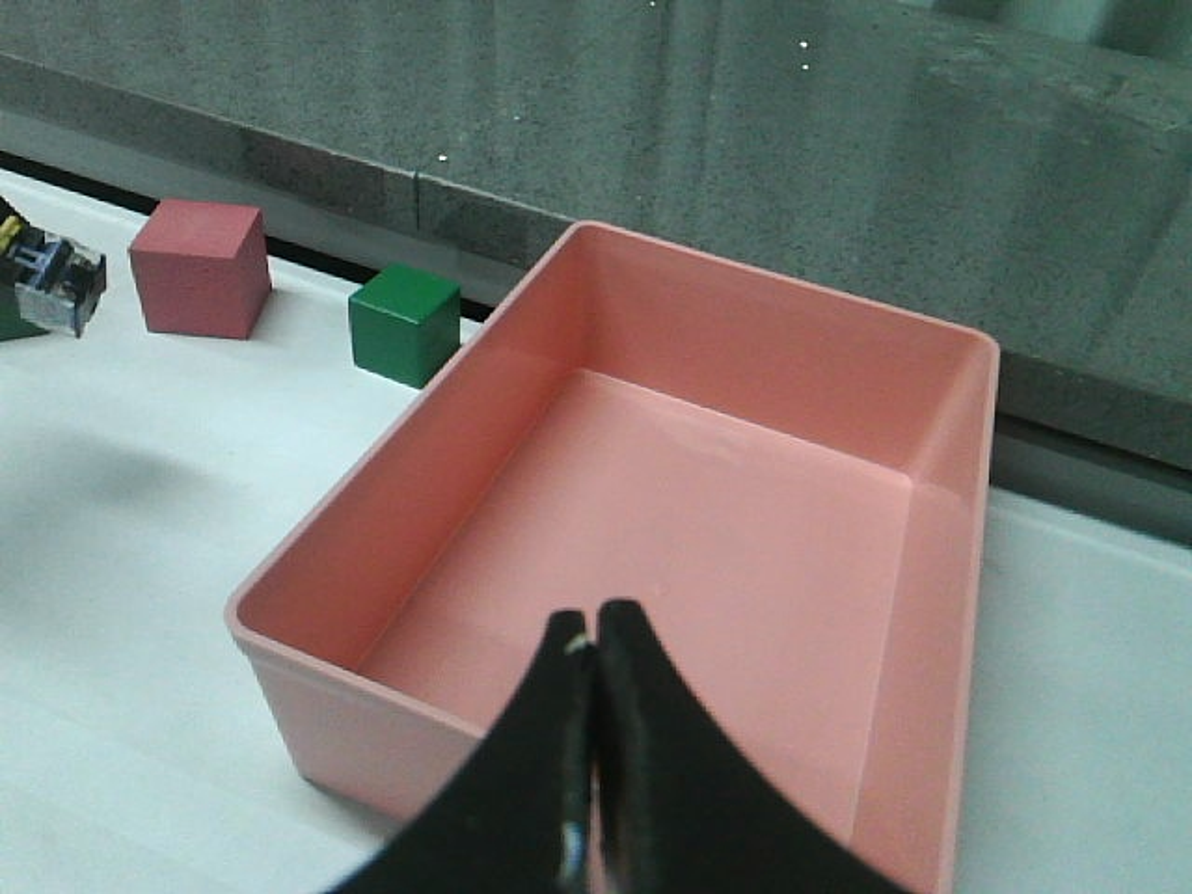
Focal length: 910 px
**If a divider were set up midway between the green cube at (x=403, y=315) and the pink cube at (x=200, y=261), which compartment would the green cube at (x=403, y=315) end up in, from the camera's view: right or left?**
Right

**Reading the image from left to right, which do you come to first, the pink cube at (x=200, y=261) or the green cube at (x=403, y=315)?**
The pink cube

